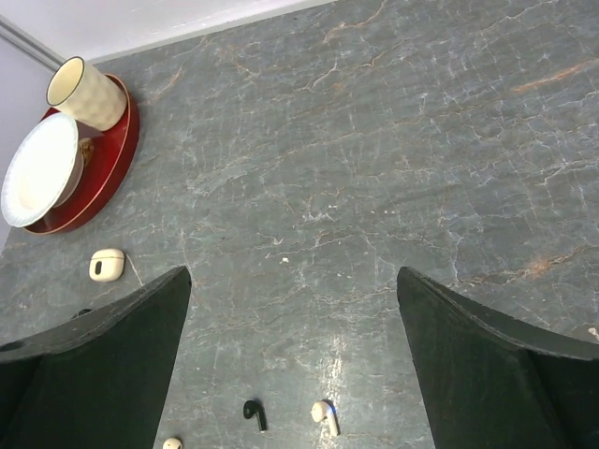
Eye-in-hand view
Input: distance left right from fingers to the white earbud seen at (323,411)?
Output: Right: 2.4cm.
Input: Do you need to move left to be aligned with the black earbud seen at (253,407)?
Output: Yes.
Input: Project the fingertip-to-black earbud seen at (253,407) vector onto the approach axis: how long is it?
Output: Approximately 1.4cm.
Input: what is distance of the white earbud seen at (323,411) to the camera
Output: Approximately 32.0cm.
